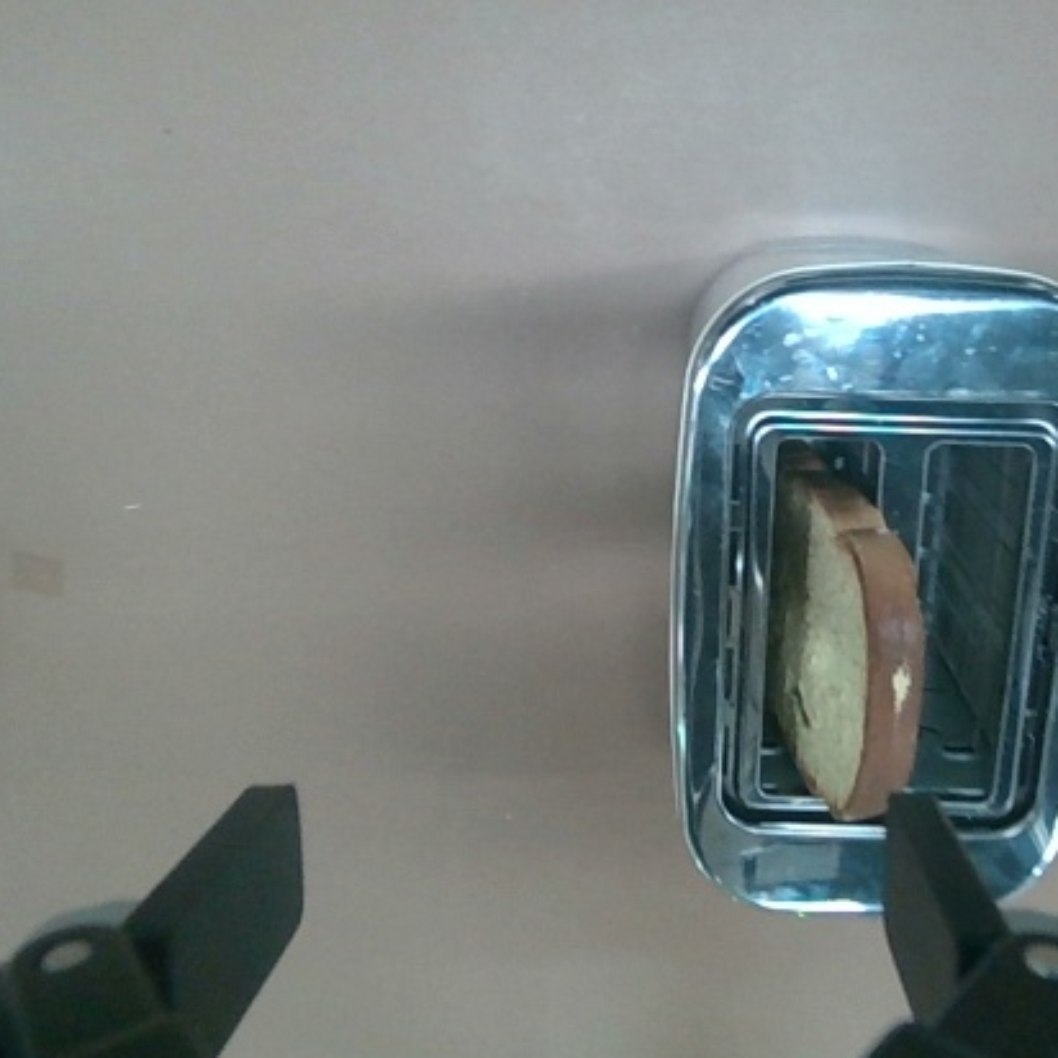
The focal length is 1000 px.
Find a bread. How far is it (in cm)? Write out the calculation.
Location: (848, 627)
Edge pixels: (846, 484), (846, 820)
Apparent size = 820 - 484 = 336 px
Real size ~ 11.2 cm
Depth = focal length * real size / apparent size = 1000 * 11.2 / 336 = 33.3 cm
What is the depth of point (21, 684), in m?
0.58
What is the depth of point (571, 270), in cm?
51.1
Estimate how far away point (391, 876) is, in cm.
60.2
